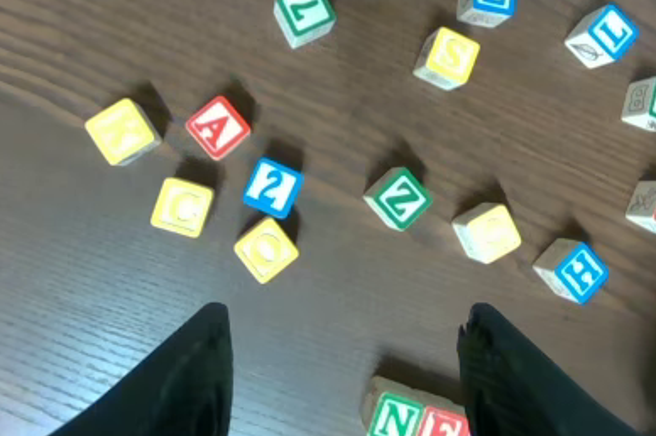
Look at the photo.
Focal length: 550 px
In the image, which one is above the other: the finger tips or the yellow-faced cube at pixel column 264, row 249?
The yellow-faced cube at pixel column 264, row 249

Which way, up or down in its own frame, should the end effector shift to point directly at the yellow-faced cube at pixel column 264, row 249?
Down

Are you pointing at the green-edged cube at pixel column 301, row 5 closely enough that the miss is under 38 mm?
Yes

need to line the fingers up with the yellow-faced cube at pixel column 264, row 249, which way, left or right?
Left

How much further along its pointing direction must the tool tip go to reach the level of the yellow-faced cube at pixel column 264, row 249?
201 mm

